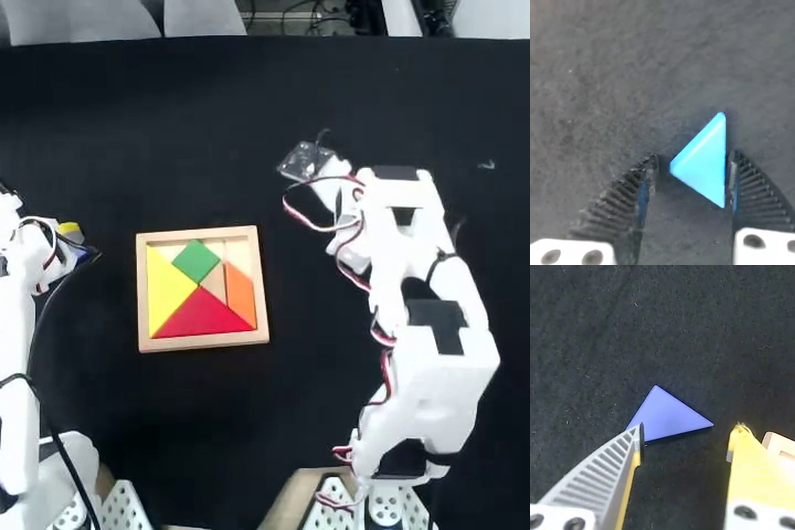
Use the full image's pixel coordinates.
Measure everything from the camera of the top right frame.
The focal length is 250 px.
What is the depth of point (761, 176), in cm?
10.2
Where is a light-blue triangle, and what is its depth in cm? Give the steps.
Location: (704, 162)
Endpoints: (672, 160), (725, 160)
Size in pixels = 725 - 672 = 53 px
Physical size: about 2.5 cm
Depth = focal length * physical size / size in pixels = 250 * 2.5 / 53 = 11.8 cm
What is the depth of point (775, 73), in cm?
10.6
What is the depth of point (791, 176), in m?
0.13
